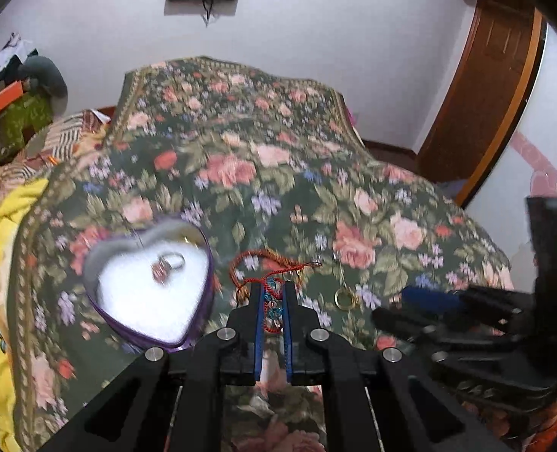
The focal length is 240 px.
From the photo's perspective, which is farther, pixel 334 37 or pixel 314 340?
pixel 334 37

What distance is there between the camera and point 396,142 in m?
1.955

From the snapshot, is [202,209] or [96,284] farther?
[202,209]

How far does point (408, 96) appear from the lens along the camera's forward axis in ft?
5.117

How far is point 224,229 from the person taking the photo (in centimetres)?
21.4

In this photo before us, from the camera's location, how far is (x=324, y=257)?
0.226 metres

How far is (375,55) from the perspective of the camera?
4.107 ft

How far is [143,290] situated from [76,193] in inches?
6.59

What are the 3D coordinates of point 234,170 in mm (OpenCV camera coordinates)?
(-47, -60, 244)

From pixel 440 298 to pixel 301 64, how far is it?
61.70 inches

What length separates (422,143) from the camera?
1884 mm

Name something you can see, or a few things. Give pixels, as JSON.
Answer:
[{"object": "silver ring", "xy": [169, 264]}]

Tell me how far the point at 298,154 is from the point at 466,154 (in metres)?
1.868

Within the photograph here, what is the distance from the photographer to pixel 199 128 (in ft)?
1.531

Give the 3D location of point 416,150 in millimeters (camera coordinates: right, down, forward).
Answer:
(1398, -772, 1996)

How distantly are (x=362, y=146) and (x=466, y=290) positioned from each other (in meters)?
0.641

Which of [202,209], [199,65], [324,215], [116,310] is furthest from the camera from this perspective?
[199,65]

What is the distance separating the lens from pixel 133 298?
0.417ft
